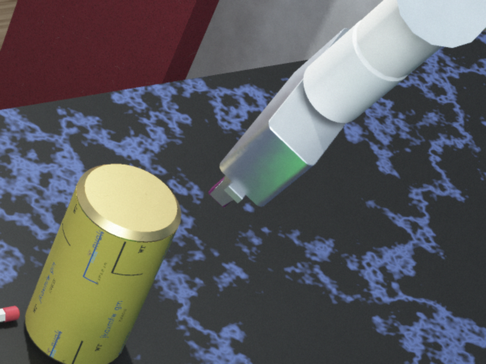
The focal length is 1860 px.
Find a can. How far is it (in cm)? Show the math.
Location: (102, 265)
Endpoints: (52, 245), (150, 287)
Span in the image = sqrt((150 - 52)^2 + (287 - 245)^2) = 107 px
Real span ≈ 6.5 cm
Distance from the camera = focal length * real span / span in the image = 1860 * 6.5 / 107 = 113.0 cm
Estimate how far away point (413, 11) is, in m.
0.986
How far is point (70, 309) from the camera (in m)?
1.132
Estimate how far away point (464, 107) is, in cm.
153.8
